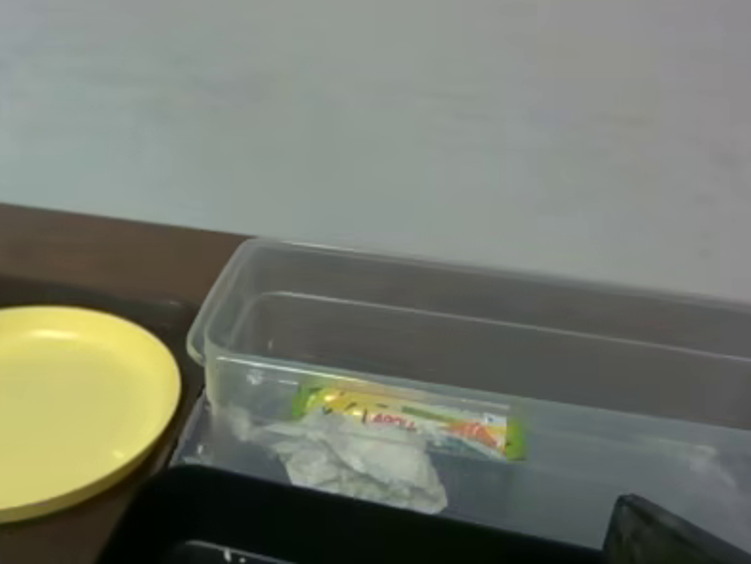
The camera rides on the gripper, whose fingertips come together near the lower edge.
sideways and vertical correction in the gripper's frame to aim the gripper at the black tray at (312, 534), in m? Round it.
0.01 meters right / 0.13 meters down
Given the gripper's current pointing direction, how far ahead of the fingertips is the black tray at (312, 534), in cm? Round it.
Roughly 15 centimeters
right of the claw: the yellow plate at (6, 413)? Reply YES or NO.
NO
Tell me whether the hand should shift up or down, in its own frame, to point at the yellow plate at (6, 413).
Down
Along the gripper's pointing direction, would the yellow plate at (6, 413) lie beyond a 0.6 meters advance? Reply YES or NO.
NO
